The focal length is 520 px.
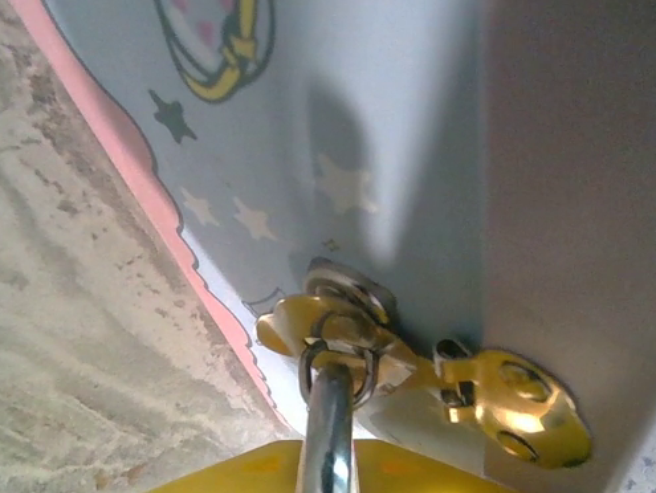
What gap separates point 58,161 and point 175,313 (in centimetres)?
3.7

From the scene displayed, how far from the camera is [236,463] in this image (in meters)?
0.078

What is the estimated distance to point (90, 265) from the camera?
0.080 m

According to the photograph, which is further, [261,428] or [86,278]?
[261,428]

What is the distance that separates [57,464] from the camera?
86 mm

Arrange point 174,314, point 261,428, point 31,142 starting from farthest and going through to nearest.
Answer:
point 261,428 → point 174,314 → point 31,142

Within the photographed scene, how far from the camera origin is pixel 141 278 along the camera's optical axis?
8.9 cm

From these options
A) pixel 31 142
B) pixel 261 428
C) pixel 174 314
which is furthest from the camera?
pixel 261 428

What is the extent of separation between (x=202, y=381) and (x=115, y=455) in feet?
0.073

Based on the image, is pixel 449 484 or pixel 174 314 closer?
pixel 449 484

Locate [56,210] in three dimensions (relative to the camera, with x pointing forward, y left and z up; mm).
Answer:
(73, 39, 5)

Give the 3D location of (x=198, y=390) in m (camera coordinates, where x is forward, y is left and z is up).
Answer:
(0.110, 0.028, -0.031)

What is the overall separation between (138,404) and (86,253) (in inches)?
1.36

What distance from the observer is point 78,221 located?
77 mm

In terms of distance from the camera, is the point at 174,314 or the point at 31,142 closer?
the point at 31,142

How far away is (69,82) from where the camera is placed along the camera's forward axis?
0.068 meters

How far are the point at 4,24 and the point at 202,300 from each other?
0.056 metres

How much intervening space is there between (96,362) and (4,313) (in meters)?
0.019

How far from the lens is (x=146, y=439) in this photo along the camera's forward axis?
0.102m

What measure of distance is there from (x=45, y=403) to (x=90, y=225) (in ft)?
0.098

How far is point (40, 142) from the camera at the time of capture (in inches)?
2.71

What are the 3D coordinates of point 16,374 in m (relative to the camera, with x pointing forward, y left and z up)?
(0.075, 0.047, -0.019)

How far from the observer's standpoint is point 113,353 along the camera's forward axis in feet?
0.291
